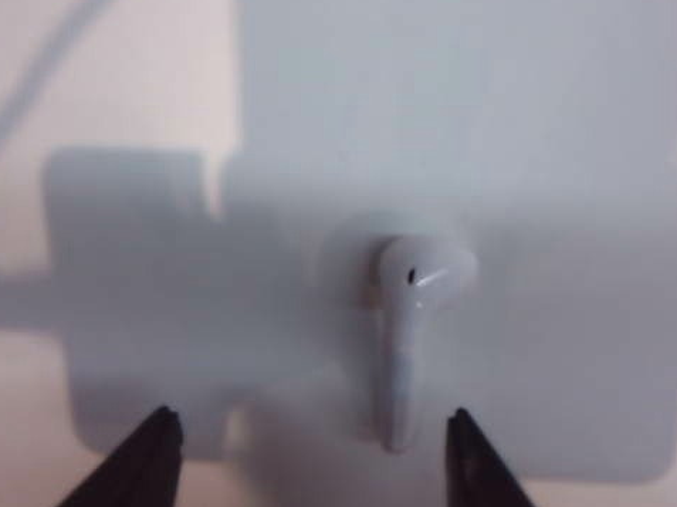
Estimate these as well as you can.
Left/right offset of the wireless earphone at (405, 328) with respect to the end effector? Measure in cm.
right 1.4 centimeters
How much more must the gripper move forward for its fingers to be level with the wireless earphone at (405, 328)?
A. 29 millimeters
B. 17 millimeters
A.
